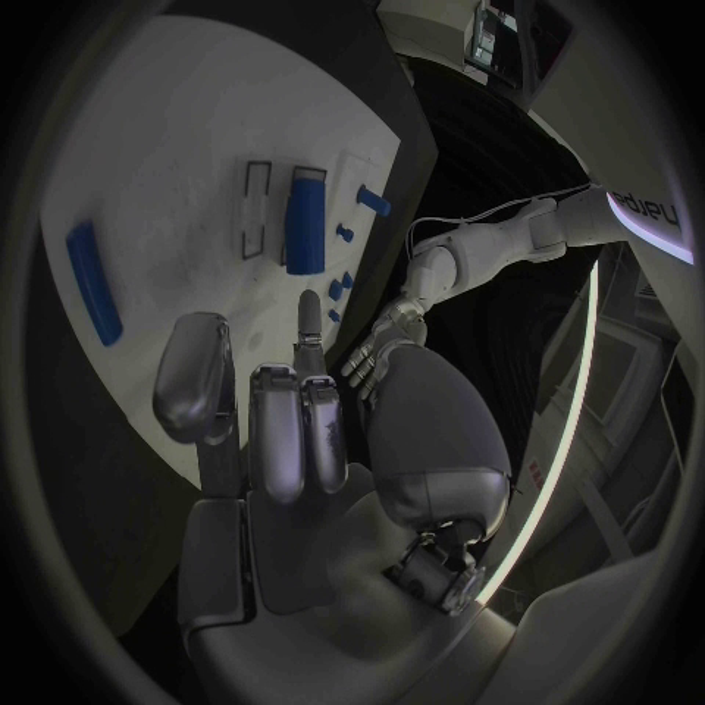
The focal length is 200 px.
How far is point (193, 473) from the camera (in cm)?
17.0
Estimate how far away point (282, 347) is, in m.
0.261
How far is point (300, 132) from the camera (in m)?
0.114
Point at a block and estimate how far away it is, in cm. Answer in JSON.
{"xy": [304, 221], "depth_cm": 13.3}
